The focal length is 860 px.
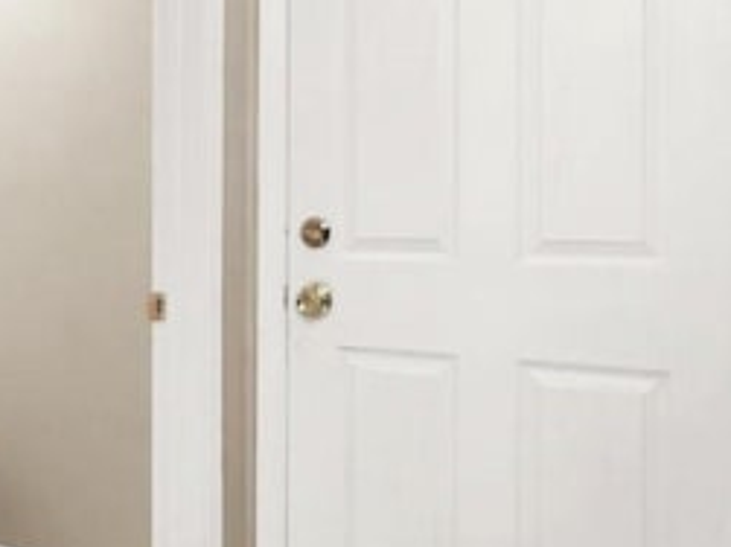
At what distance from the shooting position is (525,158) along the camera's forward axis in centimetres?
167

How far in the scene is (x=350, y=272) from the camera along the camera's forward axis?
1780 mm

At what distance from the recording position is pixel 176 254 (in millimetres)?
1696

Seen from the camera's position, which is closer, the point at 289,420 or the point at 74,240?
the point at 289,420

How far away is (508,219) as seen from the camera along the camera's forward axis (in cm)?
168

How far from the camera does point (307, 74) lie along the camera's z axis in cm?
179

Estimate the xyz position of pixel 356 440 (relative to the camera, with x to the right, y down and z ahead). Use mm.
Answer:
(-30, 337, 1795)

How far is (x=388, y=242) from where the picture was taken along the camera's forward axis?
1.75 meters

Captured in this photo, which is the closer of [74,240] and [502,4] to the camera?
[502,4]

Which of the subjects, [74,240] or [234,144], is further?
[74,240]

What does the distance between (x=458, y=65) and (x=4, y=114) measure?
1.63 meters

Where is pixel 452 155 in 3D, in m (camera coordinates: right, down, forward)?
(0.15, -0.23, 1.70)

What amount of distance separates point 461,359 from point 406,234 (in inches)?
10.2

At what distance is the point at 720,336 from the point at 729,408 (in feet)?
0.39

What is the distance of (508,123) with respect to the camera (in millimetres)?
1671

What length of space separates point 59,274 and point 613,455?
5.52 feet

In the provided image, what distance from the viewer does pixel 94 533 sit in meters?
2.58

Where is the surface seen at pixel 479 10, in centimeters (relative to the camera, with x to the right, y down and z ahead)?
(20, -49, 167)

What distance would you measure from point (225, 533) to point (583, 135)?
1041 millimetres

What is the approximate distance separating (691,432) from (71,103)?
6.17ft

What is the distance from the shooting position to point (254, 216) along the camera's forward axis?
1834mm
